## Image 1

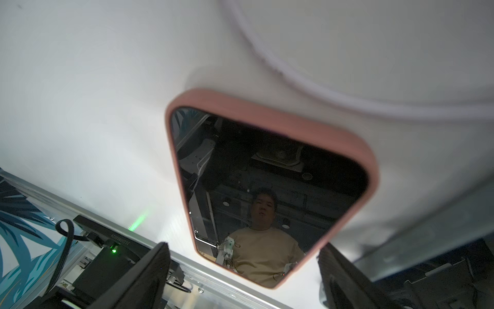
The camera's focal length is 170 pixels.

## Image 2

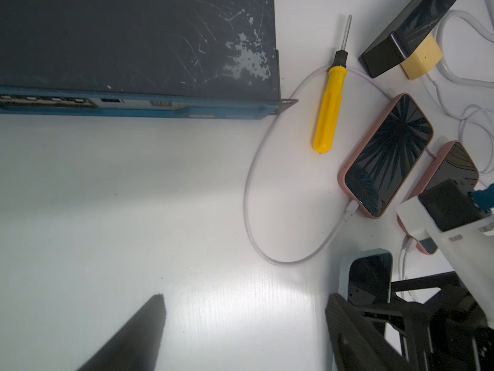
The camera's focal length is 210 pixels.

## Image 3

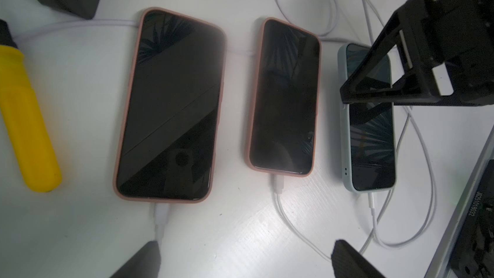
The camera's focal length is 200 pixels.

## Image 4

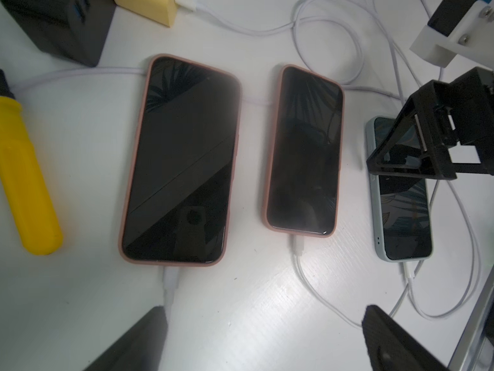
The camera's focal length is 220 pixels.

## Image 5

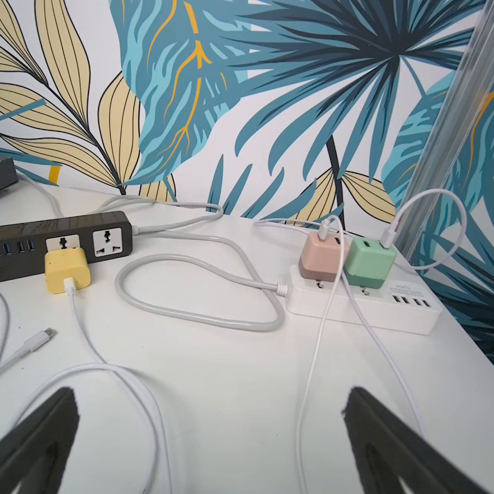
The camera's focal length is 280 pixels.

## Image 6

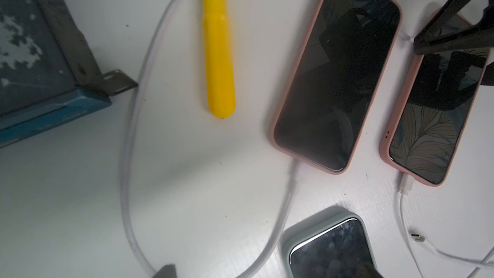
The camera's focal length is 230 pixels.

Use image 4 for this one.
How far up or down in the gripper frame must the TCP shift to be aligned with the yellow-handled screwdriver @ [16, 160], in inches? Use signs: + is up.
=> +1.8
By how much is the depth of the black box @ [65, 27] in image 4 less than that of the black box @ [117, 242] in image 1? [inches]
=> 4.6
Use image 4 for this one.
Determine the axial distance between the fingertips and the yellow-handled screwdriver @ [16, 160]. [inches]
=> 2.4
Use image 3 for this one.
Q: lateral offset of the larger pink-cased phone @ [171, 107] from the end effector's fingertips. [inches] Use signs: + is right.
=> -2.4
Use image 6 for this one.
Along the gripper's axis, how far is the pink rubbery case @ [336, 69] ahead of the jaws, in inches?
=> 5.1
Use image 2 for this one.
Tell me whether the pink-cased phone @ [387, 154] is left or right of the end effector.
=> right
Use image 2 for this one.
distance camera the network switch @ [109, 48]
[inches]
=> 5.5
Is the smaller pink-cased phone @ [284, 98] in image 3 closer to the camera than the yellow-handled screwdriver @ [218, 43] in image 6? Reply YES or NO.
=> NO
